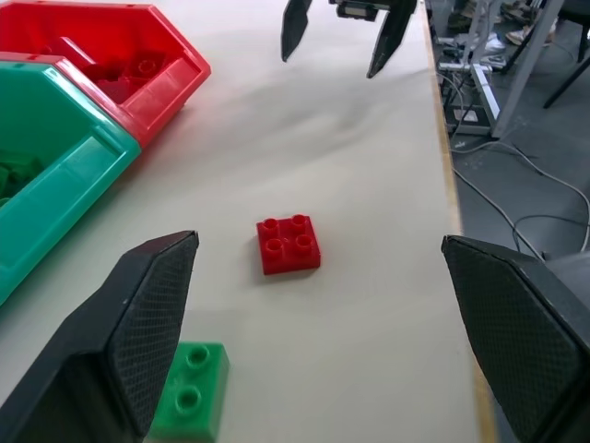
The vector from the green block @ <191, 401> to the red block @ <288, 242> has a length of 3.7 inches.
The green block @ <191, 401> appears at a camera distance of 5.3 inches.
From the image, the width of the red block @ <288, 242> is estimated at 1.2 inches.
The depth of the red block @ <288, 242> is 7.9 inches.
